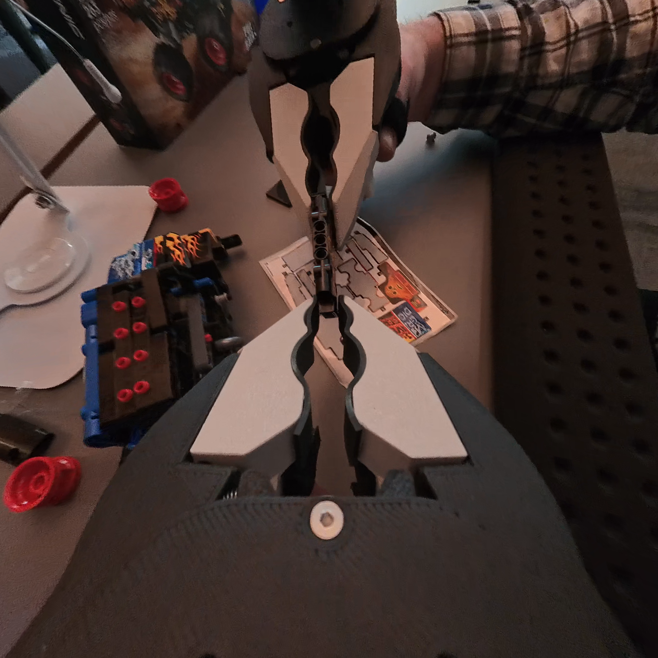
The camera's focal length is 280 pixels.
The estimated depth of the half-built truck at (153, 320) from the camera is one hundred thirty-eight millimetres.
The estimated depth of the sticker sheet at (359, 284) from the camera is two hundred forty millimetres.
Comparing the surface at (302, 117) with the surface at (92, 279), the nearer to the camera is the surface at (302, 117).
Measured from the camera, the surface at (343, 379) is two hundred five millimetres away.
